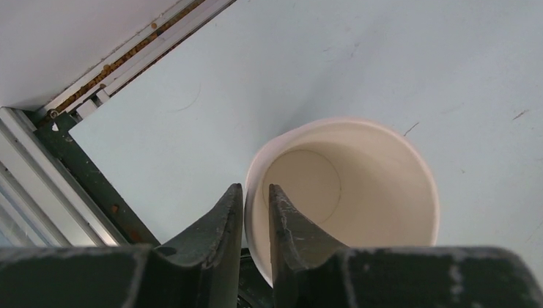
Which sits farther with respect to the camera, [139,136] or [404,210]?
[139,136]

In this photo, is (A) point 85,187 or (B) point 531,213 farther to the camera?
(B) point 531,213

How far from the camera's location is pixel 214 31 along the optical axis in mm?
355

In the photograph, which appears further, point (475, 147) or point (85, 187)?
point (475, 147)

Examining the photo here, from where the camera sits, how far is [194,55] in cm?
35.3

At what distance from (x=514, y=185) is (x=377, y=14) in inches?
10.61

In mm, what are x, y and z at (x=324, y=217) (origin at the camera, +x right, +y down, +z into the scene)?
(35, 43, 215)

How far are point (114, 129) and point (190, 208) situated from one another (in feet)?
0.405

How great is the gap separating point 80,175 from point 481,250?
402 millimetres

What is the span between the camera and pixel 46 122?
36.9 cm

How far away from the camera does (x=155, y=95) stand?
13.77 inches

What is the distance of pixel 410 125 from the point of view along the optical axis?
38.4 cm

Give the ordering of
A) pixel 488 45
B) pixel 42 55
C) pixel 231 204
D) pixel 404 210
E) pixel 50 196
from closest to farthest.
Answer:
pixel 231 204 → pixel 404 210 → pixel 42 55 → pixel 50 196 → pixel 488 45

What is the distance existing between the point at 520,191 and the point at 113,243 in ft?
1.621

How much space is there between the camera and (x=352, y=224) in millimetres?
195

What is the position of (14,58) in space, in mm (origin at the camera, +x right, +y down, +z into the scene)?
(-242, -90, 282)

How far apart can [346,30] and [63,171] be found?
36.7 cm

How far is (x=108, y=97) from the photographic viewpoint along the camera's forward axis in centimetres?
35.7

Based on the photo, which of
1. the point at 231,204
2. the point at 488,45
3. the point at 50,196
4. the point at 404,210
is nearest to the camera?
the point at 231,204

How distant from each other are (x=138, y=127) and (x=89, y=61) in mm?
110

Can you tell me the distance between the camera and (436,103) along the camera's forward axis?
38.7 cm

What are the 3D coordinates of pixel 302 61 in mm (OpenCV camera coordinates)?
(35, -108, 368)

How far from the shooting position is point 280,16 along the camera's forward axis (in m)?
0.364
